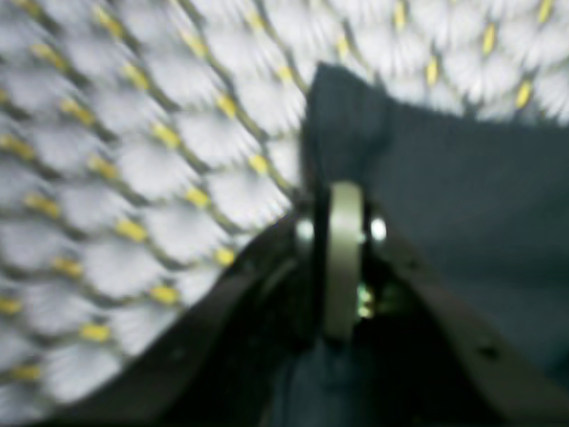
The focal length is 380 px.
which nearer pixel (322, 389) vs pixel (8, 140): Pixel (322, 389)
